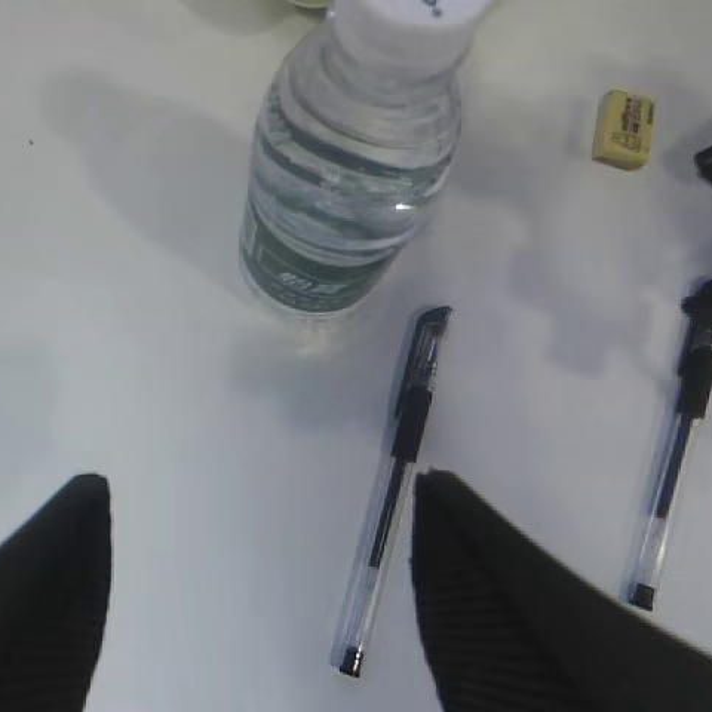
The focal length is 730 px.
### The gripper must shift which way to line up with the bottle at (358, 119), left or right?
Right

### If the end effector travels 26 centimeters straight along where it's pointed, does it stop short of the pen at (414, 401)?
No

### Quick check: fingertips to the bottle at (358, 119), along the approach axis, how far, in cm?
8.4 centimeters

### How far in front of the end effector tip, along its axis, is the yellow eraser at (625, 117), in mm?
251 millimeters

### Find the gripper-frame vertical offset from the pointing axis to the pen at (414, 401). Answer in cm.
6.2 centimeters down

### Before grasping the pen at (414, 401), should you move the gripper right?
Yes

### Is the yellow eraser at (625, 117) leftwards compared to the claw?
No

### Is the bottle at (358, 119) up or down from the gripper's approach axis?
Up

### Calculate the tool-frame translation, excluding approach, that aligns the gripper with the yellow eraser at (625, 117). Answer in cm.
16.9 centimeters to the right; 4.3 centimeters up

